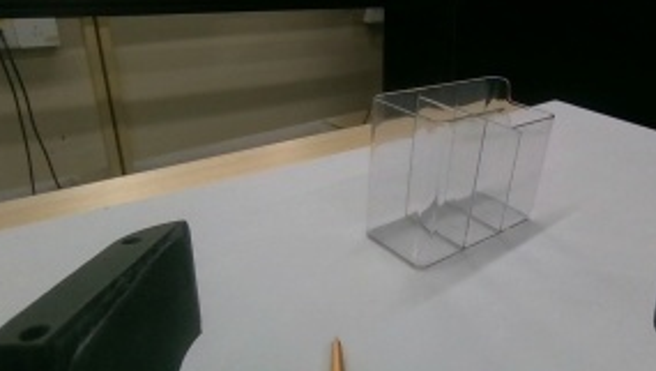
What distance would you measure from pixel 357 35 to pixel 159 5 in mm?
933

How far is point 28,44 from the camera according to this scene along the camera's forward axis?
1.259 m

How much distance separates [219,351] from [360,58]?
1.739m

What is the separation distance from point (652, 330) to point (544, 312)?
6.2 cm

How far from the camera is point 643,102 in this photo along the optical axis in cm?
88.4

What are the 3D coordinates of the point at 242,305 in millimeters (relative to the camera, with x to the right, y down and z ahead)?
(-48, 69, 290)

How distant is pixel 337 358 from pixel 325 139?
1.239 feet

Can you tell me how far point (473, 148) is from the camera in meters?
0.300

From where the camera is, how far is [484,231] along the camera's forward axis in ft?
1.135

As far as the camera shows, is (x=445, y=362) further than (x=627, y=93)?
No

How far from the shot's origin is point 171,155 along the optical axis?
1590mm

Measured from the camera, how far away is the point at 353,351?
25.6 cm

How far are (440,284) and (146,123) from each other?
1.365 m

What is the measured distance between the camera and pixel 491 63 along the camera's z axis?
4.020ft

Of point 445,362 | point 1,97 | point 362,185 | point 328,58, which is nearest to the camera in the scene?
point 445,362

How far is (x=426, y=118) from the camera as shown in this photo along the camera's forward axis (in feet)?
0.925

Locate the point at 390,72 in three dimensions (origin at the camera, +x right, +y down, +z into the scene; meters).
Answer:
(0.199, -0.353, 1.576)

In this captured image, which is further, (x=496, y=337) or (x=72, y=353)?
(x=496, y=337)

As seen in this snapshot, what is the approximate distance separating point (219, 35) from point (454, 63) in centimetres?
70.3

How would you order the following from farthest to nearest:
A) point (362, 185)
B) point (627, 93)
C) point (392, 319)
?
1. point (627, 93)
2. point (362, 185)
3. point (392, 319)

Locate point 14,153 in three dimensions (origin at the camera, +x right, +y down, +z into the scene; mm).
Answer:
(-777, -78, 1331)

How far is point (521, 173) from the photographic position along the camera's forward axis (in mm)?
345

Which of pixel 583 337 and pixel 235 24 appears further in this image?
pixel 235 24
